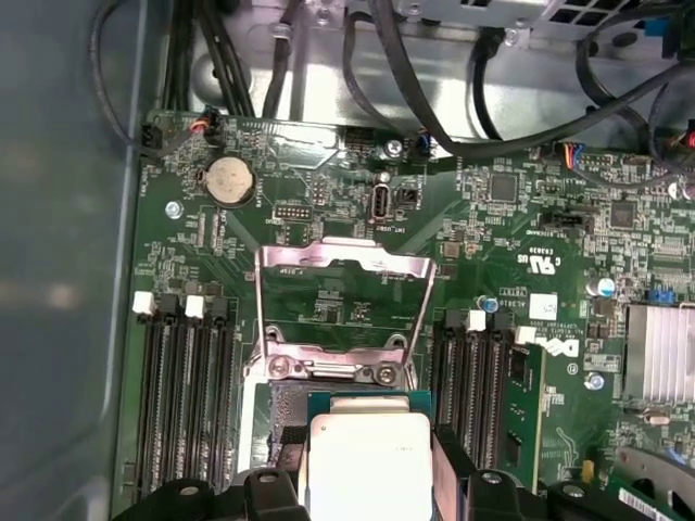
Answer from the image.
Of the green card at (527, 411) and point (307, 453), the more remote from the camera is the green card at (527, 411).
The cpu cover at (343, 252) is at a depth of 19.1 cm.
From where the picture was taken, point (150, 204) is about 18.8 cm away.
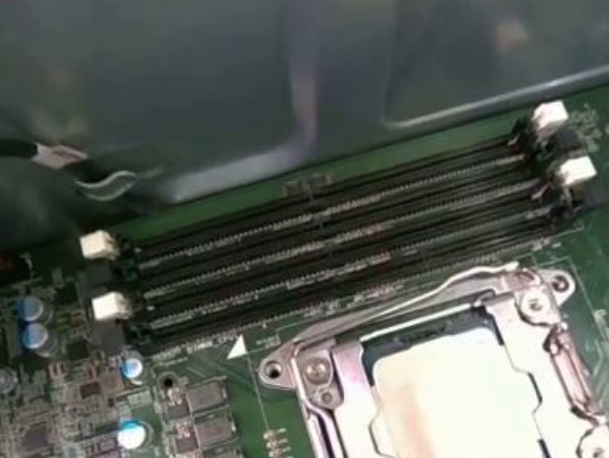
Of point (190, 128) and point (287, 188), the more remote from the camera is point (287, 188).
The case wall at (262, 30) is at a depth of 15.4 cm.
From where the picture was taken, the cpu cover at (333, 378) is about 18.4 cm away.
